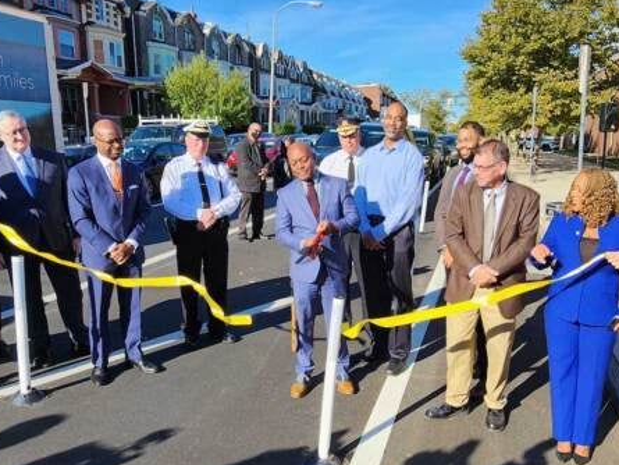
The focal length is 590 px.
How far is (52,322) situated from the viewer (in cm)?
643

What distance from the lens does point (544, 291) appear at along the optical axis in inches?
278

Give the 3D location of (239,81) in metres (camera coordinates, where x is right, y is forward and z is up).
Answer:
(-4.41, 40.51, 9.97)

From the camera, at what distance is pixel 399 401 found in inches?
172

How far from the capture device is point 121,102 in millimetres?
39946

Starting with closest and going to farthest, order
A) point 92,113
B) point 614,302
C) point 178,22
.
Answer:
point 614,302
point 92,113
point 178,22

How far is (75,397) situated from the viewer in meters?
4.56

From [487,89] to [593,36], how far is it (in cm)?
455

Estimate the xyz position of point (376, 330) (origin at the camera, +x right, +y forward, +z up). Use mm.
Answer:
(622, 5289, -889)

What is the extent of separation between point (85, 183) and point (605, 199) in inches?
154

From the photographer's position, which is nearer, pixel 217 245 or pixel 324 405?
pixel 324 405

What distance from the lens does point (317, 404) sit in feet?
14.2

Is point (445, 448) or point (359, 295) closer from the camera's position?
point (445, 448)

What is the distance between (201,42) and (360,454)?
51699 millimetres

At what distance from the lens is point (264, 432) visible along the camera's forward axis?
3956mm

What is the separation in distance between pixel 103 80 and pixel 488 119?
2217 cm

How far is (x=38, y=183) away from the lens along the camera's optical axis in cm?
528

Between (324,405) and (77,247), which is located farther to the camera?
(77,247)

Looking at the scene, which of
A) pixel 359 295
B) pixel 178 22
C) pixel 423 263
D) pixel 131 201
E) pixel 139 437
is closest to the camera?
pixel 139 437

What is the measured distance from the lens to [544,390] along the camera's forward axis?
4497 millimetres

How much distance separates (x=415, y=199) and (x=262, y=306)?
90.8 inches

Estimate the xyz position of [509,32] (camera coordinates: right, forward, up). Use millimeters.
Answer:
(7993, 23210, 7851)

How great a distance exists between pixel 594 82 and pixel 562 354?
23.6m
